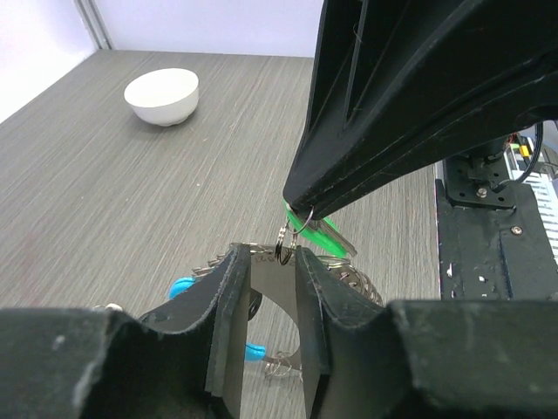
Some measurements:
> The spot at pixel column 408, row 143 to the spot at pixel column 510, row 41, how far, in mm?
It's about 34 millimeters.
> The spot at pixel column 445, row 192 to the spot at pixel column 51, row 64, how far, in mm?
It's about 772 millimeters.
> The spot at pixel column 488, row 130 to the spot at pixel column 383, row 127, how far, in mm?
It's about 26 millimeters.
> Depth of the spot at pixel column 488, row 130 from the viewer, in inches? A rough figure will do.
I'd estimate 3 inches.
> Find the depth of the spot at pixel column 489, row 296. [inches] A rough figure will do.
Somewhere near 12 inches.
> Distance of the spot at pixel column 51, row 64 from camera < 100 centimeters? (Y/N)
Y
